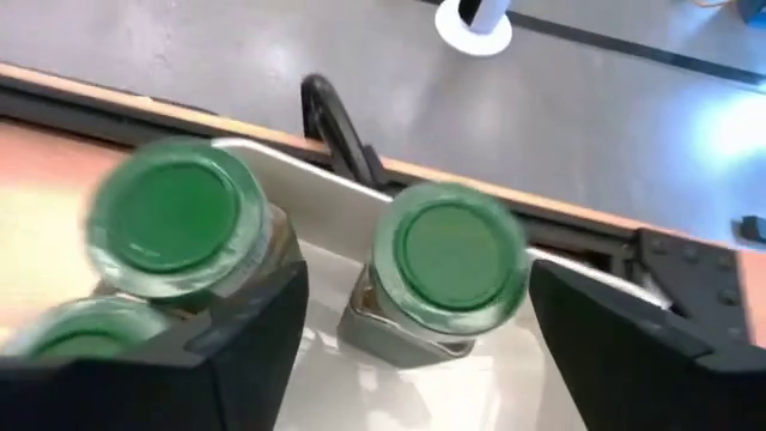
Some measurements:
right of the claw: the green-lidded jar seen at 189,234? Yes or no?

no

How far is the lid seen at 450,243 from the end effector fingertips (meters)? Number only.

0.013

